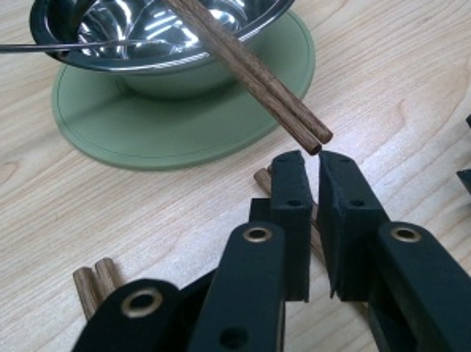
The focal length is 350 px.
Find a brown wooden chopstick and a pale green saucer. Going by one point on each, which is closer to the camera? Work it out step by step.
Brown wooden chopstick: at (306, 129), depth ≈ 9.9 cm
Pale green saucer: at (137, 132), depth ≈ 18.3 cm
Compare the depths: 9.9 < 18.3
Closer to the camera: brown wooden chopstick
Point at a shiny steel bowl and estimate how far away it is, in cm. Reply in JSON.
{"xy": [94, 7], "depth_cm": 19.6}
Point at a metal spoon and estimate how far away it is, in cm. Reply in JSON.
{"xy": [5, 49], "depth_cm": 12.8}
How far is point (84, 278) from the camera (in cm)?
13.8
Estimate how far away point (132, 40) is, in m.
0.201
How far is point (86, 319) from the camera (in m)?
0.130
